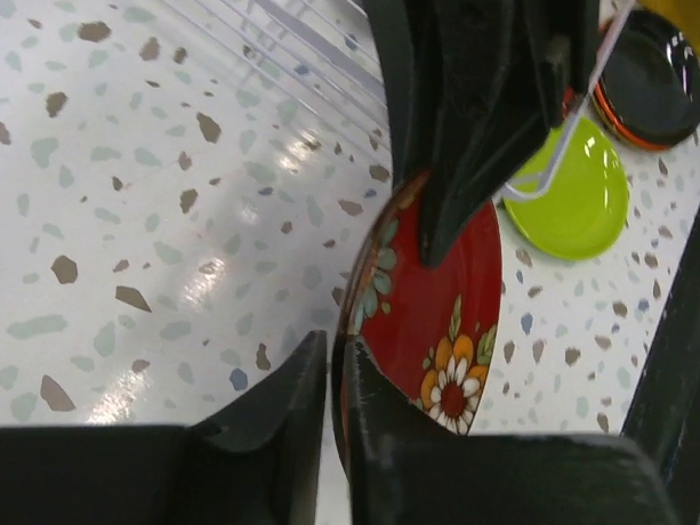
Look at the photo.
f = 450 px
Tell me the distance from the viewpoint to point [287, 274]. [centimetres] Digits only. 33.7
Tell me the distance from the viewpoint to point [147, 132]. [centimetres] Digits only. 32.4
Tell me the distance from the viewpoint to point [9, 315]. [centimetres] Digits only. 28.1
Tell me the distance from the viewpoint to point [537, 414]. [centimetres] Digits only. 38.2
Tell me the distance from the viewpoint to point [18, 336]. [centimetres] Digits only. 28.0
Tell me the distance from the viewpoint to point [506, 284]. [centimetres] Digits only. 39.4
